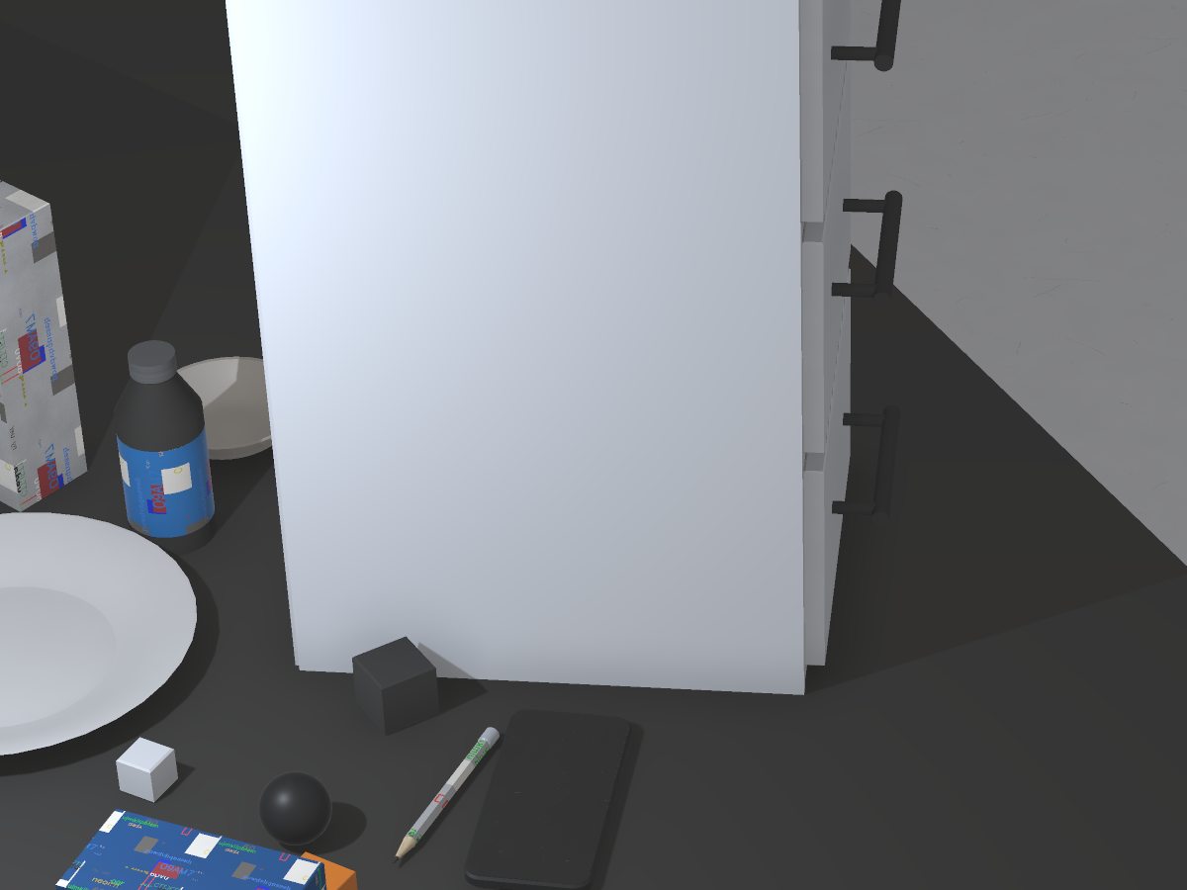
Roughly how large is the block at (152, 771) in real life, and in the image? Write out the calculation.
Actual size ≈ 3.7 cm
Edge pixels: (117, 759), (175, 779)
Size in pixels = √((175 − 117)² + (779 − 759)²) = 61 px
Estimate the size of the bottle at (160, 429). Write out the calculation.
Actual size ≈ 14.5 cm
Edge pixels: (149, 340), (176, 555)
Size in pixels = √((176 − 149)² + (555 − 340)²) = 217 px
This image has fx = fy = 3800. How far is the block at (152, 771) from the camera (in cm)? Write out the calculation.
Depth = focal length × actual size / size in pixels = 3800 × 3.7 / 61 = 230.5 cm
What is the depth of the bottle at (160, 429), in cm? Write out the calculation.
Depth = focal length × actual size / size in pixels = 3800 × 14.5 / 217 = 253.9 cm
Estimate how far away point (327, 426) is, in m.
2.236
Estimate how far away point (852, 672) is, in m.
2.323
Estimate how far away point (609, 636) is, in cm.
230.0
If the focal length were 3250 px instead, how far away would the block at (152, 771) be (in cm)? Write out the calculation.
Depth = focal length × actual size / size in pixels = 3250 × 3.7 / 61 = 197.1 cm
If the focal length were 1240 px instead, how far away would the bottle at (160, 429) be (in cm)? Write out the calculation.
Depth = focal length × actual size / size in pixels = 1240 × 14.5 / 217 = 82.9 cm
